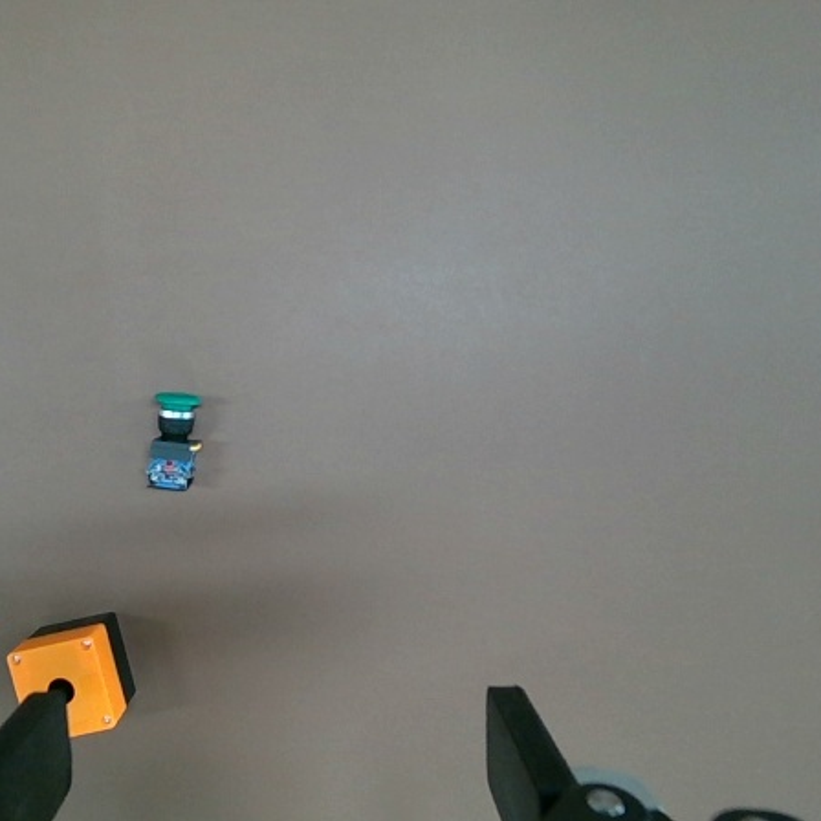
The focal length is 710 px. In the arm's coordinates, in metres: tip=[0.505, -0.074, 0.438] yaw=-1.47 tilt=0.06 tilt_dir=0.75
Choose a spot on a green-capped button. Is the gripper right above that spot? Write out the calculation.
Green-capped button: at (176, 442)
Going straight down, the gripper lands at: (325, 475)
Gap right in the image ≈ -0.121 m
Gap up in the image ≈ 0.031 m
Image right, in the arm's axes = (cos(yaw), sin(yaw)) = (cos(-1.47), sin(-1.47)) = (0.101, -0.995)
Image up, in the arm's axes = (-sin(yaw), cos(yaw)) = (0.995, 0.101)
Move = gap right × image right + gap up × image up = -0.121 × (0.101, -0.995) + 0.031 × (0.995, 0.101) = (0.019, 0.124) m
New position = tip + move = (0.505, -0.074) + (0.019, 0.124) = (0.524, 0.050) m
Distance to move = √(0.019² + 0.124²) = 0.125 m
Lined up (within 0.02 m)? 0.125 ≥ 0.02, so no
